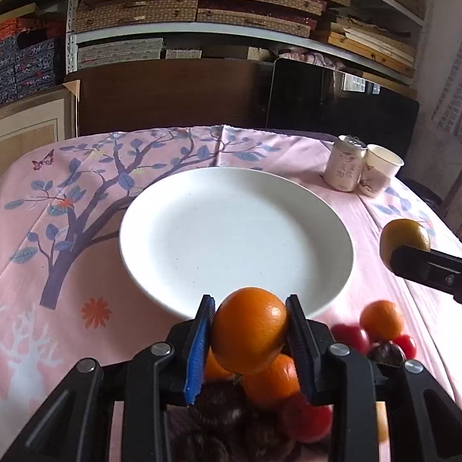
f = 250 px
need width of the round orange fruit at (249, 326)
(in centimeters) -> About 3.1 centimeters.
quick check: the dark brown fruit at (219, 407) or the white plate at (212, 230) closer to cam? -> the dark brown fruit
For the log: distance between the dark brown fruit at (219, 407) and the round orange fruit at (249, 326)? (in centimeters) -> Approximately 9.4 centimeters.
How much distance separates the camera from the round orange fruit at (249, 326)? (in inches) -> Depth: 3.8 inches.
